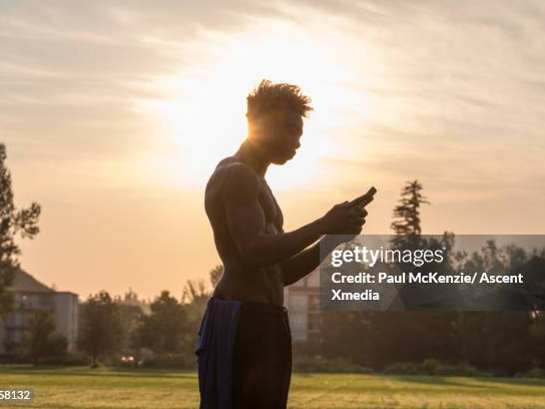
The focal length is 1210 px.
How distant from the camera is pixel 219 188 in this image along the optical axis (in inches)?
207

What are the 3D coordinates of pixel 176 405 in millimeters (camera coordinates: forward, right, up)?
(33358, -2647, -5558)

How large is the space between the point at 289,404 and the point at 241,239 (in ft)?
99.5

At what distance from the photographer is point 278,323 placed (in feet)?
17.3

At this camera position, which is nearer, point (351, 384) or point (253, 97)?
point (253, 97)

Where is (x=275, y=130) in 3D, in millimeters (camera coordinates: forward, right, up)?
(5250, 11, 320)

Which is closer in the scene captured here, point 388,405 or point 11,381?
point 388,405

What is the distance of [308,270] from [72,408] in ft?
84.6

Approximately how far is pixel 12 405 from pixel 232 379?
86.3 ft

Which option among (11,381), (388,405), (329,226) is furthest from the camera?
(11,381)

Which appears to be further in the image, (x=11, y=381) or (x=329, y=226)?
(x=11, y=381)

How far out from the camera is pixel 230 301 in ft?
17.4

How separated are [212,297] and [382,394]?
147ft

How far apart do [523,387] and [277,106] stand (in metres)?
66.5

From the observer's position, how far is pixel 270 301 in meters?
5.30

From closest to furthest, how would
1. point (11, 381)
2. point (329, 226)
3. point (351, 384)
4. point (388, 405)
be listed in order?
1. point (329, 226)
2. point (388, 405)
3. point (11, 381)
4. point (351, 384)

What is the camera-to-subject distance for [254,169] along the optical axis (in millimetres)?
5390

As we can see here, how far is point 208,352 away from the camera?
5.40 meters

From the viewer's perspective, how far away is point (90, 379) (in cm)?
6556

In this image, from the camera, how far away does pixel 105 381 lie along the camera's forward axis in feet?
202

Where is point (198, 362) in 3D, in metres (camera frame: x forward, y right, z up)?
(5.44, -0.33, -0.71)

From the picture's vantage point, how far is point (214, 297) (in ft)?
17.7

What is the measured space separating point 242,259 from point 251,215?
7.6 inches
